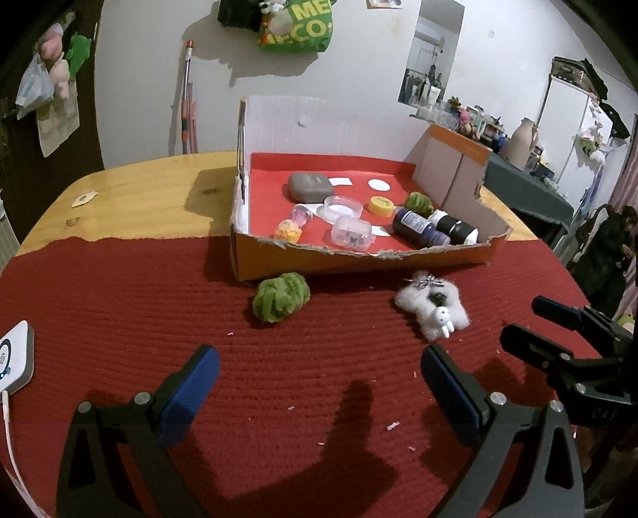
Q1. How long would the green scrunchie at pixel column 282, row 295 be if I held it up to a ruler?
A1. About 3.8 centimetres, I think.

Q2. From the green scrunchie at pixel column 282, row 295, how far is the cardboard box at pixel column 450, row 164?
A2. They're about 30.3 centimetres apart.

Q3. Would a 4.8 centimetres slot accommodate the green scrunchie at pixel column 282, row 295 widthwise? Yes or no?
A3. yes

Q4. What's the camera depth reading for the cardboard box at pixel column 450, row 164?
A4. It's roughly 28.4 centimetres from the lens.

